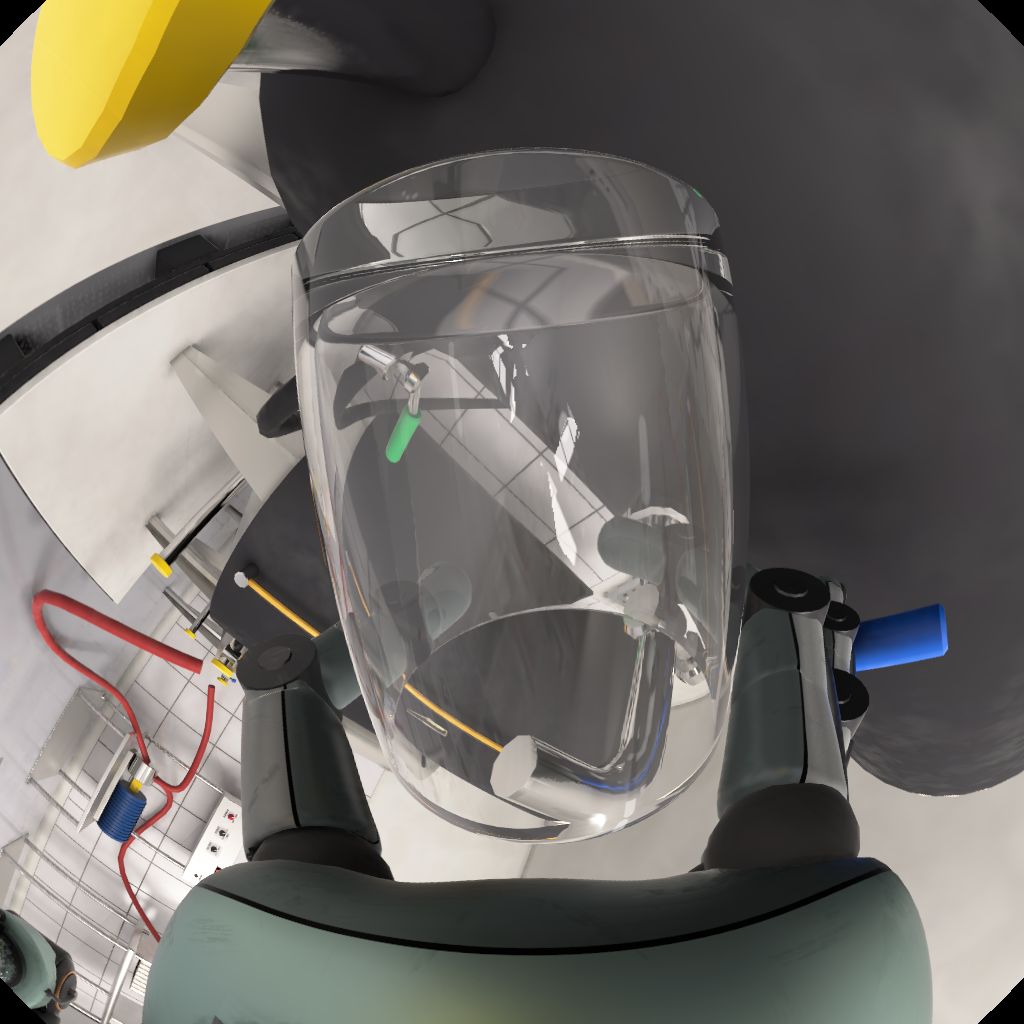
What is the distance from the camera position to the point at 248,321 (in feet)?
2.40

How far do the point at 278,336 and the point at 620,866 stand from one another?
2.99 m

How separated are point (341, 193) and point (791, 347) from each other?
170 millimetres

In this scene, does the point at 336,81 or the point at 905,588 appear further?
the point at 905,588

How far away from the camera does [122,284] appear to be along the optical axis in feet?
1.42

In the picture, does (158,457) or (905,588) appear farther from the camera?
(158,457)

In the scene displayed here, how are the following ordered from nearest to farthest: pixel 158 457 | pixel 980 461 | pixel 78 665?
pixel 980 461 → pixel 158 457 → pixel 78 665

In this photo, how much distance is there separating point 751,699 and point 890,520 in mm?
114

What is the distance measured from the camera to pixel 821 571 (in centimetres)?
14.5

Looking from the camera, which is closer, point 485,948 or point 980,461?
point 485,948

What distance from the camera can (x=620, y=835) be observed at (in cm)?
197.7

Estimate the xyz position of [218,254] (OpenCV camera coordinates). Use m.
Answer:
(-0.547, -0.480, 0.536)

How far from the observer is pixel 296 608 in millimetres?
651

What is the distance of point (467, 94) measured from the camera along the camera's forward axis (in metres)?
0.07

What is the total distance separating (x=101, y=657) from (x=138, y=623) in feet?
1.01

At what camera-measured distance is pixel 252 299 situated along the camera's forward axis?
2.238ft

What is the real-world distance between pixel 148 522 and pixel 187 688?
1.47m

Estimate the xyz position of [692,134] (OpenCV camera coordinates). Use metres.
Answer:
(0.040, -0.083, 0.059)

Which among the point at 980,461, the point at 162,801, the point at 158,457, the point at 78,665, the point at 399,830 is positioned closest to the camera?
the point at 980,461

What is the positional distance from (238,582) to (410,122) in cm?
68.6

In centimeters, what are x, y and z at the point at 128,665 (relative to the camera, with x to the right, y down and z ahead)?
(-209.4, 83.8, 148.0)

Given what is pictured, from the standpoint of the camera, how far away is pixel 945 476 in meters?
0.08

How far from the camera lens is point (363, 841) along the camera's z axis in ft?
0.15
